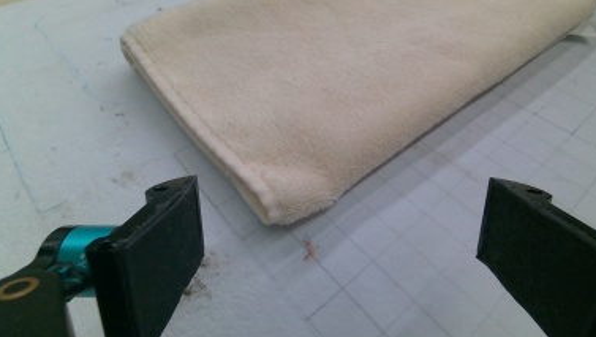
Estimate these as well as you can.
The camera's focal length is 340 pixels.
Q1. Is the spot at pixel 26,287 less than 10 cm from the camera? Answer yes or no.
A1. yes

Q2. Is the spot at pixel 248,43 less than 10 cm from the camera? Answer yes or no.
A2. no

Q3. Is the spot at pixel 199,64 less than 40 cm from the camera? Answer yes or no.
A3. yes

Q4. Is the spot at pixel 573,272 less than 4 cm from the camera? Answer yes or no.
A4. no

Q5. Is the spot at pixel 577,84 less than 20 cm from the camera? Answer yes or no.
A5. no

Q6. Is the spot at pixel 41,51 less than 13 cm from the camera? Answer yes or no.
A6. no

